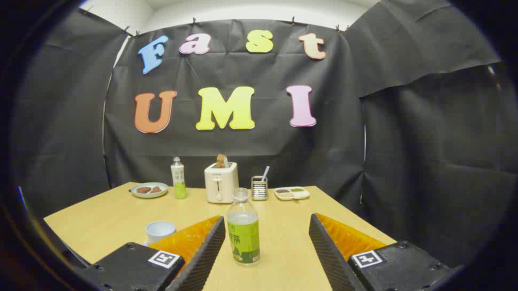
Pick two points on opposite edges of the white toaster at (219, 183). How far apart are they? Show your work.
True size ≈ 14.0 cm
Edges: (205, 184), (238, 182)
Apparent size = sqrt((238 - 205)^2 + (184 - 182)^2) = 33 px
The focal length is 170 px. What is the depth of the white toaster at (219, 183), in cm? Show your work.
Distance from the camera = focal length * true size / apparent size = 170 * 14.0 / 33 = 72.1 cm
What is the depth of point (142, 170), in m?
0.907
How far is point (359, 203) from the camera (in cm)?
100.2
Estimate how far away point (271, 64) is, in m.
1.040
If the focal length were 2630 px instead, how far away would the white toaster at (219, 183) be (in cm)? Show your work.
Distance from the camera = focal length * true size / apparent size = 2630 * 14.0 / 33 = 1115.8 cm
